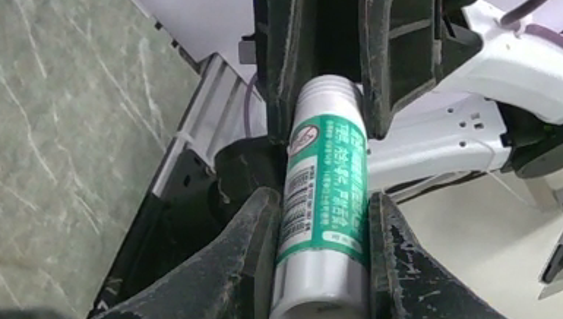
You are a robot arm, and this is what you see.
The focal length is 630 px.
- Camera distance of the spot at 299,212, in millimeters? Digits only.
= 124
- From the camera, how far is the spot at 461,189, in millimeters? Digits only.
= 1141
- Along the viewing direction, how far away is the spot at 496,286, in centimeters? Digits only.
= 133.3
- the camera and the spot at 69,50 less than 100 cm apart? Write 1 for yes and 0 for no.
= 1
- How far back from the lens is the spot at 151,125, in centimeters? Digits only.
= 68.3
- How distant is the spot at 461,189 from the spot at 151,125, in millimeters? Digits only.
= 661
